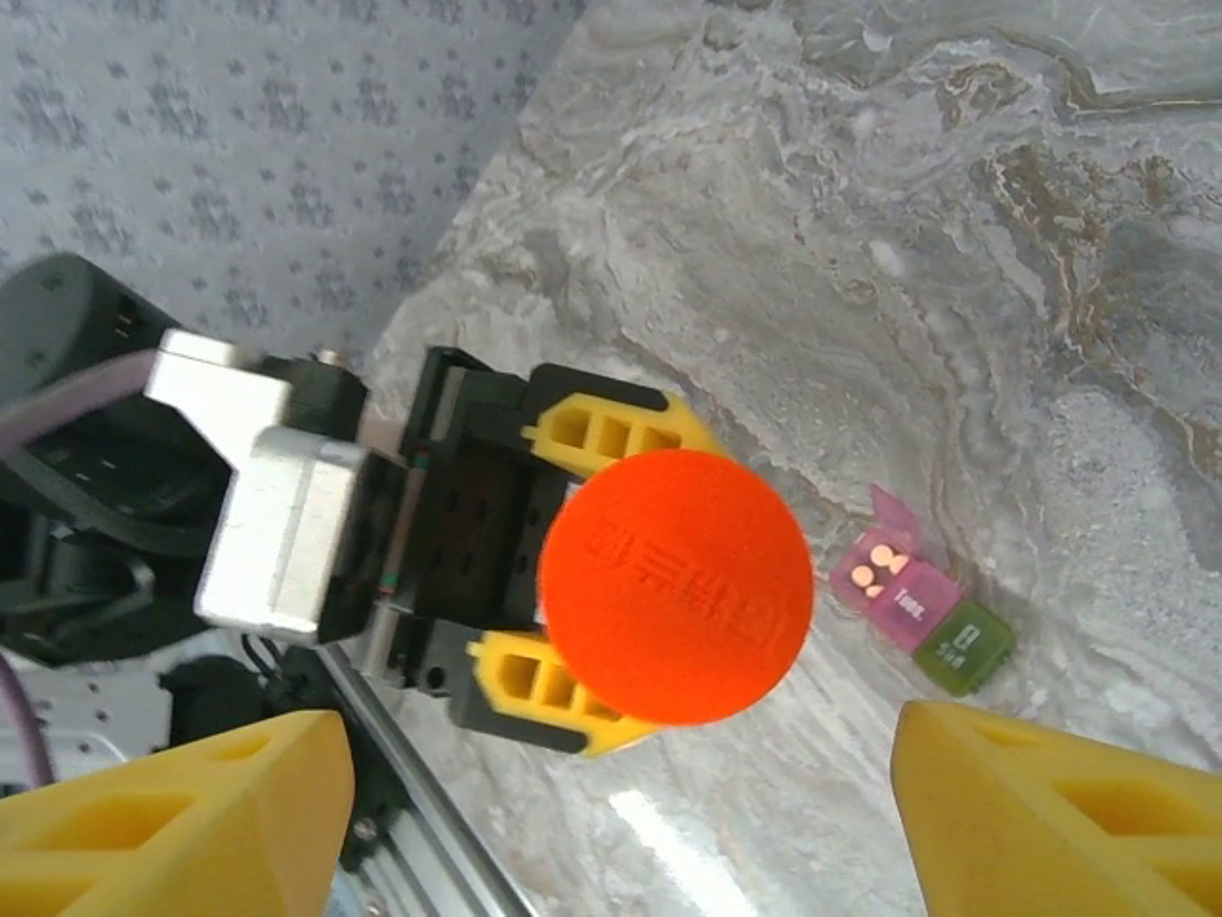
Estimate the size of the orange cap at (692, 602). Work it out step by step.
Actual span ≈ 4.8 cm
Edge pixels: (579, 489), (774, 684)
Apparent span = sqrt((774 - 579)^2 + (684 - 489)^2) = 276 px
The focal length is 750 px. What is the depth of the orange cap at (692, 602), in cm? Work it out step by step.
Distance = focal length * actual span / apparent span = 750 * 4.8 / 276 = 13.0 cm
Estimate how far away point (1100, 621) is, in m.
0.34
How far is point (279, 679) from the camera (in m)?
0.54
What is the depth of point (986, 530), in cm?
37.5
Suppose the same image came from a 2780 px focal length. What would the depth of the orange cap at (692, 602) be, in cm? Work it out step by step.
Distance = focal length * actual span / apparent span = 2780 * 4.8 / 276 = 48.3 cm
